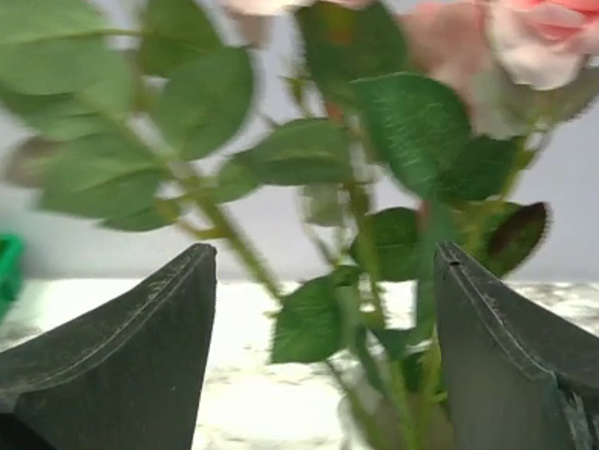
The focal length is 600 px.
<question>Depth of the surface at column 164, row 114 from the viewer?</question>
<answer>roughly 18.4 cm</answer>
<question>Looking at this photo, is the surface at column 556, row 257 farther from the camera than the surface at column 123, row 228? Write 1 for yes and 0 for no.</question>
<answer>1</answer>
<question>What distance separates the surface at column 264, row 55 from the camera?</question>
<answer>roughly 50.7 cm</answer>
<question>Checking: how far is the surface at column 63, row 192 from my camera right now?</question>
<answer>roughly 18.8 cm</answer>
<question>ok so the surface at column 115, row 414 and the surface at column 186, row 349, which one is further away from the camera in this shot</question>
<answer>the surface at column 186, row 349</answer>
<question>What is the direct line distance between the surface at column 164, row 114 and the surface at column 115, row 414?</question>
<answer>roughly 11.4 cm</answer>
